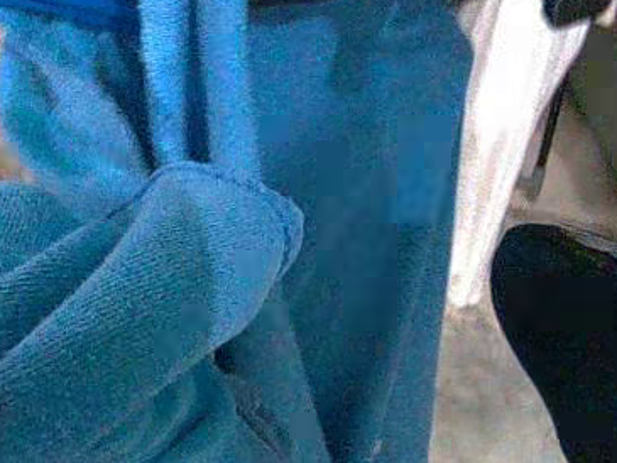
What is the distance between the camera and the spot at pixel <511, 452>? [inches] Approximately 38.3 inches
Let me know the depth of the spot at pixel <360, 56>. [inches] Approximately 6.9 inches
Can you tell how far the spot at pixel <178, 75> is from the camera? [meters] Approximately 0.111 meters
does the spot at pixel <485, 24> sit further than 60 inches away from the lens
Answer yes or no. No
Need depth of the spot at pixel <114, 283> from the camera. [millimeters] Approximately 68 millimeters
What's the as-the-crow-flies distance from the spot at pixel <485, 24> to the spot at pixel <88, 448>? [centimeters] Approximately 75.7 centimeters
